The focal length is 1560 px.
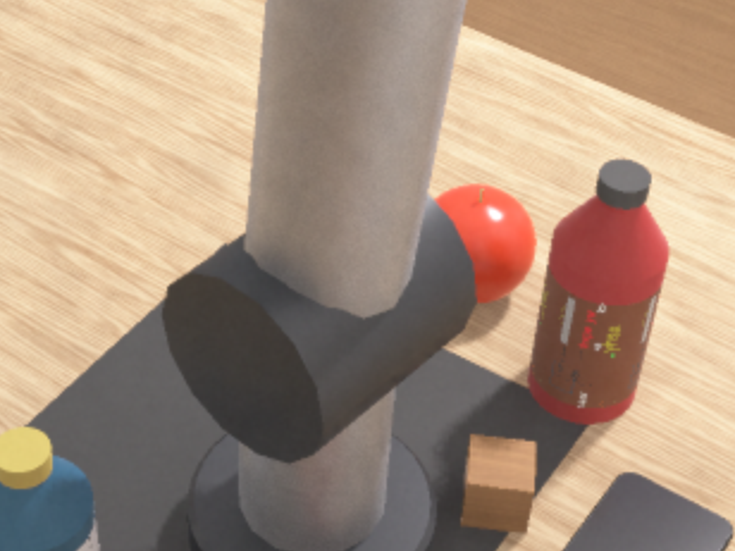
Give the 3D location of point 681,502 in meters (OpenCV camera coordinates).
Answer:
(0.187, 0.135, 0.948)

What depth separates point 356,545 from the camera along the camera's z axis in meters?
0.877

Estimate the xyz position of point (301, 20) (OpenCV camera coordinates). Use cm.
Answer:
(-2.6, -10.3, 62.8)

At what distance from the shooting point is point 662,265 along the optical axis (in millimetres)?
929

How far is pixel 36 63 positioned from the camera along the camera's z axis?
1.258 meters

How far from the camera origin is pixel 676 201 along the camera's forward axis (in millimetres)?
1168

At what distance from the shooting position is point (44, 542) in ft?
2.580

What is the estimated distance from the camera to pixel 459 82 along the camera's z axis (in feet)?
4.151

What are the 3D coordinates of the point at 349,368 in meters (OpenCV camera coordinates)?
(-0.009, 0.044, 0.740)

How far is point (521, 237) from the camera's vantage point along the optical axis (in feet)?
3.398

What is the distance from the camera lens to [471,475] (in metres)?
0.913

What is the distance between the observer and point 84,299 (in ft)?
3.476
